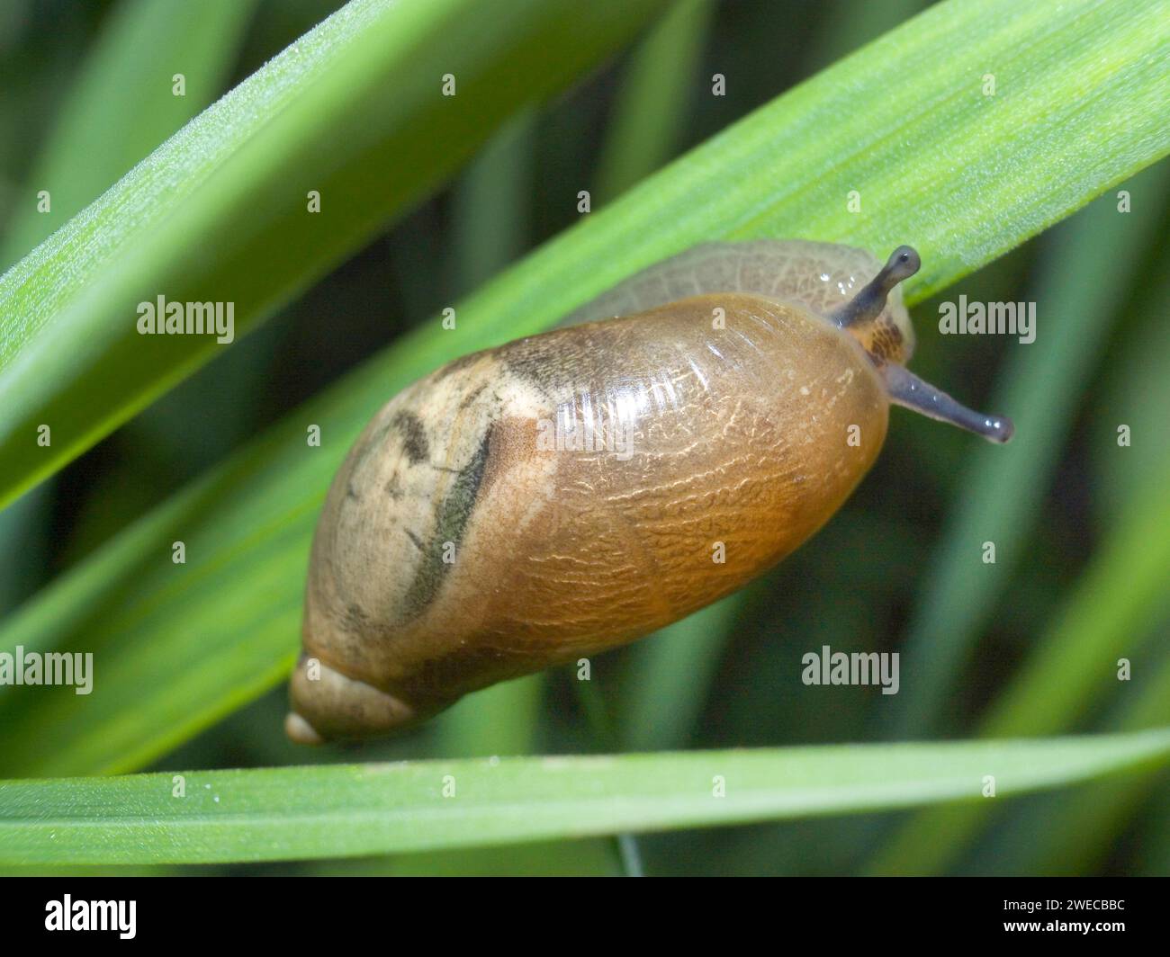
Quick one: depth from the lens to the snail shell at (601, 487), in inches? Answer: Close to 1.2 in.
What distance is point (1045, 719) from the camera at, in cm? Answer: 4.0 cm or so.
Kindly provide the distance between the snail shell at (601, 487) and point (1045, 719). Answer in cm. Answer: approx 1.7 cm
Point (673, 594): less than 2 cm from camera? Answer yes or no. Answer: no
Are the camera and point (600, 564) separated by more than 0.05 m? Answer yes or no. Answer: no
